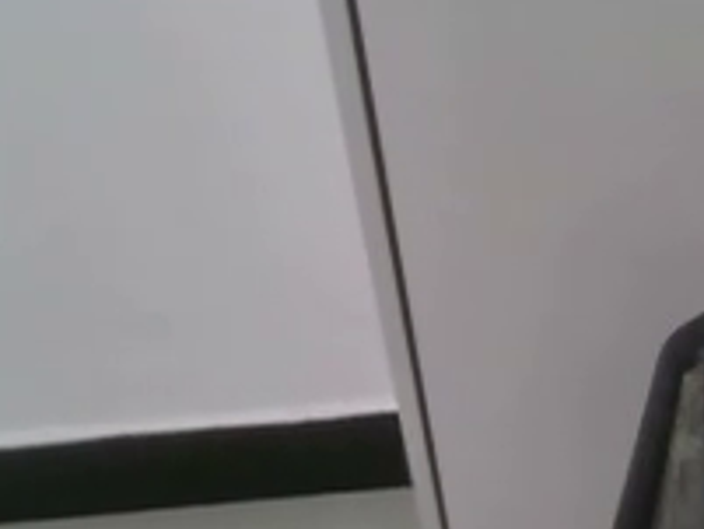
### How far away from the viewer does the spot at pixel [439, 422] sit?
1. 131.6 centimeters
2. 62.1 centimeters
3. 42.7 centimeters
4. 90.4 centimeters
3. 42.7 centimeters

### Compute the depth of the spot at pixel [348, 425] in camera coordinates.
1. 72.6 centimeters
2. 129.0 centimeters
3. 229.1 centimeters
1. 72.6 centimeters

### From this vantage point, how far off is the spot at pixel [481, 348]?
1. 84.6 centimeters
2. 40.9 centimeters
2. 40.9 centimeters

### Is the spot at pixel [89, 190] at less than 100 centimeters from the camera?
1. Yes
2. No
1. Yes

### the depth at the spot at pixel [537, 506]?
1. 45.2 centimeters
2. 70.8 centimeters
1. 45.2 centimeters

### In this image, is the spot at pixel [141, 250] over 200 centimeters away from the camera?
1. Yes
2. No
2. No

